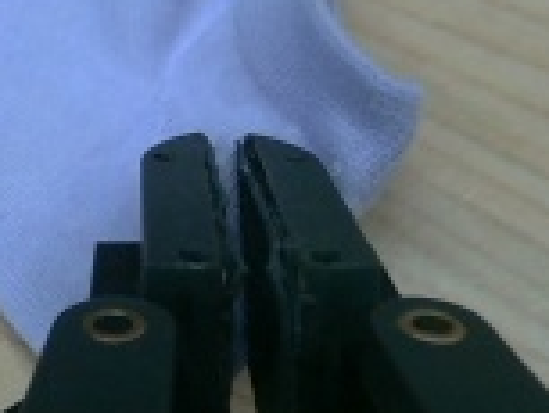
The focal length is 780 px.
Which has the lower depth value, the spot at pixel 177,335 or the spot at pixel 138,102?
The spot at pixel 177,335
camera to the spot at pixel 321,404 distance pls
78 mm
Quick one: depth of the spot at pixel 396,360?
67 mm
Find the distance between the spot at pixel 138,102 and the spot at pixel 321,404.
55 mm
